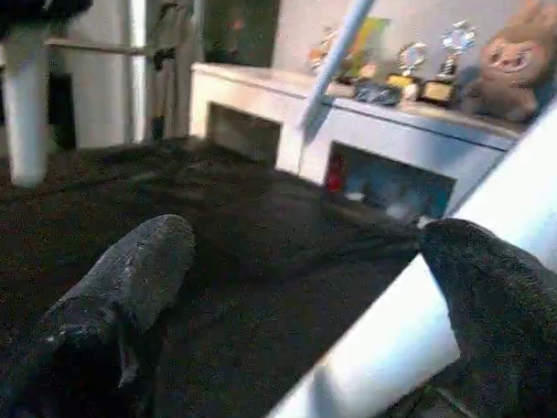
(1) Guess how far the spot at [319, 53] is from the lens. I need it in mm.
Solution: 909 millimetres
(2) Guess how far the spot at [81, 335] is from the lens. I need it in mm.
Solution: 57 millimetres
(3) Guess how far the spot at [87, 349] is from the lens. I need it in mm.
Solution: 57 millimetres
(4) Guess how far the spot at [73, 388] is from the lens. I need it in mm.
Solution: 56 millimetres
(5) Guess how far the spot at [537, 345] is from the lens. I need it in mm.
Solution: 64 millimetres
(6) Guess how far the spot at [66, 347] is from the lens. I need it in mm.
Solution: 55 millimetres
